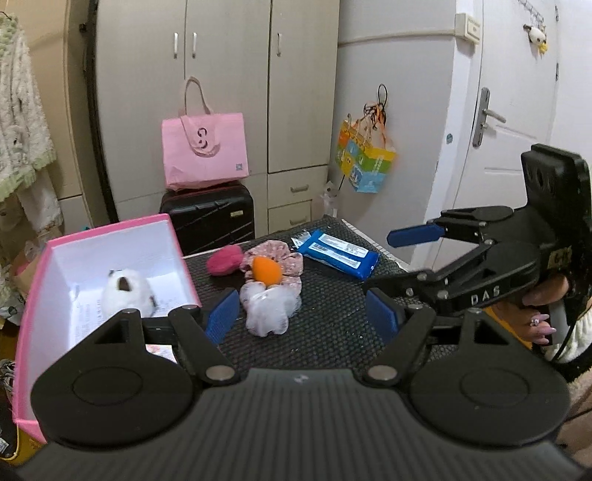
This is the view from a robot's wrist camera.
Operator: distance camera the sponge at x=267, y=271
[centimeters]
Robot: 37.7
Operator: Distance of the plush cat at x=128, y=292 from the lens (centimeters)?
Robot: 28.4
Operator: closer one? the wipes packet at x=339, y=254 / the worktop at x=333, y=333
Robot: worktop
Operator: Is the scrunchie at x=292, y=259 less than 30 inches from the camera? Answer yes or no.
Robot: Yes.
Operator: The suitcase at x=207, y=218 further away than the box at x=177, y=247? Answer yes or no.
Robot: Yes.
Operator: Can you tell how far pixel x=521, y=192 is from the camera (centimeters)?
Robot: 107.3
